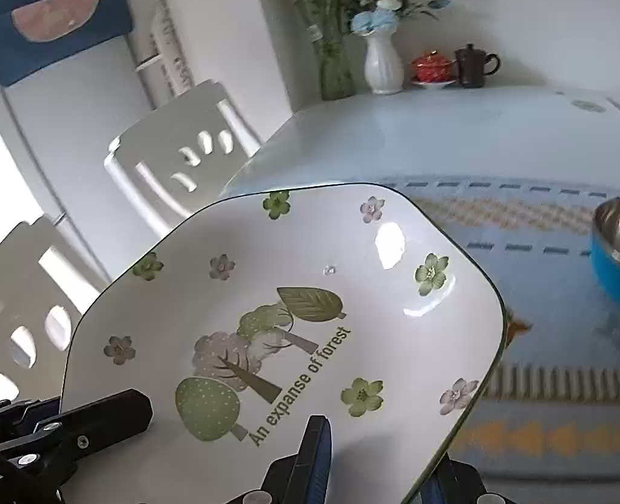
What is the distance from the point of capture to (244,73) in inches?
33.13

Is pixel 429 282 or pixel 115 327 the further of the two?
pixel 115 327

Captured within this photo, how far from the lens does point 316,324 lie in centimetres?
16.2

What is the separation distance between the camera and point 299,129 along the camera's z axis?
2.532 feet

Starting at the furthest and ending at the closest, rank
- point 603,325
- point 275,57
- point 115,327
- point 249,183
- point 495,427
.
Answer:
point 275,57 > point 249,183 > point 603,325 > point 495,427 > point 115,327

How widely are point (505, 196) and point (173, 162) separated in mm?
543

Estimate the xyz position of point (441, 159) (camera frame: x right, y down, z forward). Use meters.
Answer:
(0.183, -0.141, 0.510)

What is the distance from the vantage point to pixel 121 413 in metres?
0.132

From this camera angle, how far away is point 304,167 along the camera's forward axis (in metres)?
0.595

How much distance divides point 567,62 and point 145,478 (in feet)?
3.593

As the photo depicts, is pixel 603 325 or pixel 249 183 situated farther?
pixel 249 183

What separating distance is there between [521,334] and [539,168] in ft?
0.989

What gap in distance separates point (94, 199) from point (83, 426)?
104.5cm

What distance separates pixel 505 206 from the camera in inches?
15.21

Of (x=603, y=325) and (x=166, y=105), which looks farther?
(x=166, y=105)

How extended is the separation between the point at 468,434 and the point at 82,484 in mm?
226

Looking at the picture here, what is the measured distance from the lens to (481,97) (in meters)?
0.730

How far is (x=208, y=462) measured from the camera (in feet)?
0.422

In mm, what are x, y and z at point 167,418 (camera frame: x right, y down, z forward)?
(-66, 70, 147)

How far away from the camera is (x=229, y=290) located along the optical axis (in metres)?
0.191

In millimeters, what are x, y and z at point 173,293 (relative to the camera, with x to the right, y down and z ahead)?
(-73, 19, 191)

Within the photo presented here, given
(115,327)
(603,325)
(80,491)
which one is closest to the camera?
(80,491)

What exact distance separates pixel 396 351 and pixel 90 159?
3.647 feet
